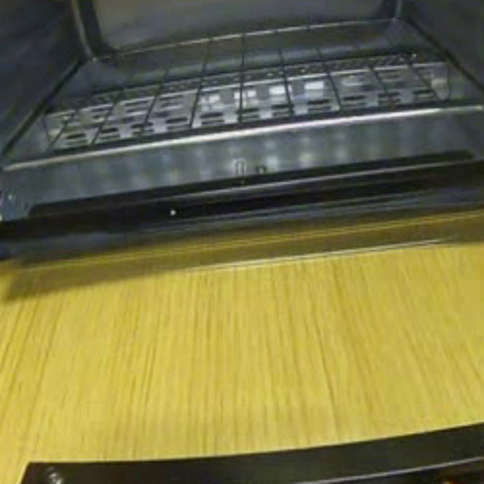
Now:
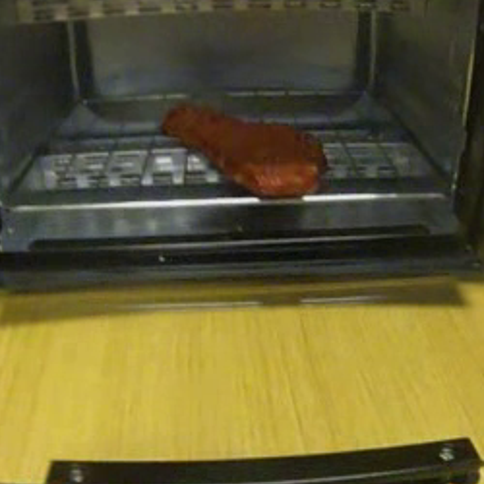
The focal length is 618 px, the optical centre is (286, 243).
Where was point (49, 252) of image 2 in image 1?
[51, 216]
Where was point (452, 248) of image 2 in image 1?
out of view
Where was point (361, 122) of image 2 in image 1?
[392, 48]
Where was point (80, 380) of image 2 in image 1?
[89, 355]
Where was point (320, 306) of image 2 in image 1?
[358, 253]
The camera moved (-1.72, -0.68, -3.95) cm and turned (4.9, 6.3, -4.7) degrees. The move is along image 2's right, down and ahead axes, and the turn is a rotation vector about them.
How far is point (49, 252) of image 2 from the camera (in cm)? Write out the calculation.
Same point in image 1: (51, 216)
Lens distortion: too large to triangulate
Estimated depth ≈ 30.4 cm
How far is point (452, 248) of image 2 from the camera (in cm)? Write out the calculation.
Same point in image 1: out of view, so can't triangulate
Estimated depth ≈ 32.0 cm
